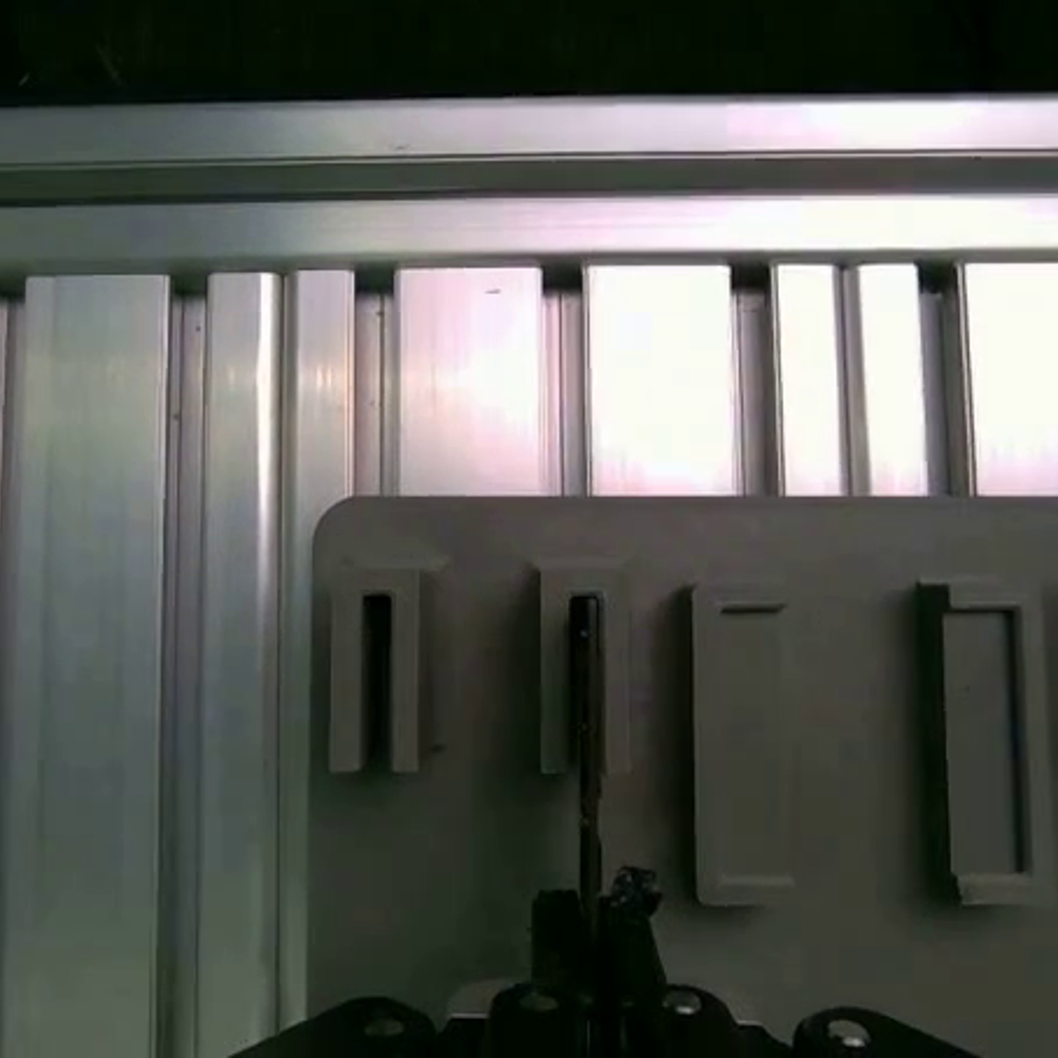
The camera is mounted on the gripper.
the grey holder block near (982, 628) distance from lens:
17.3 centimeters
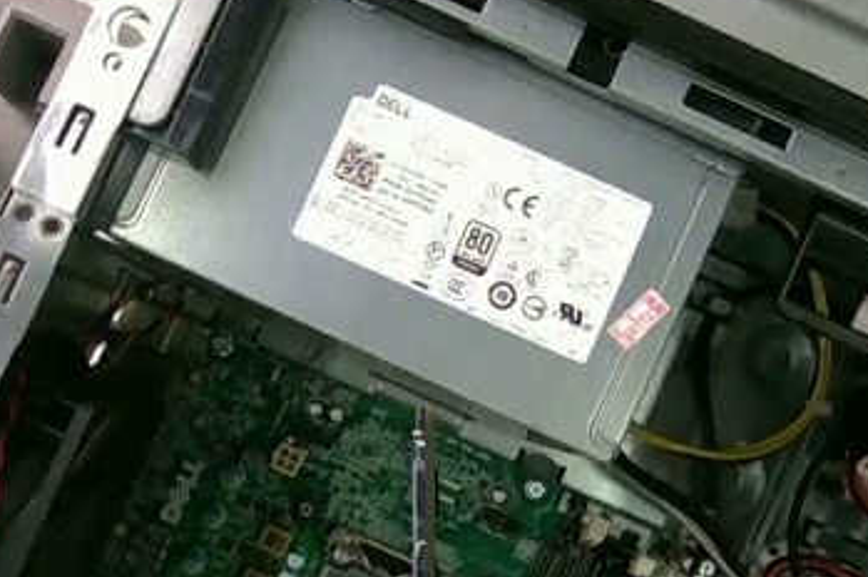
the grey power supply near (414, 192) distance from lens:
23.8 centimeters
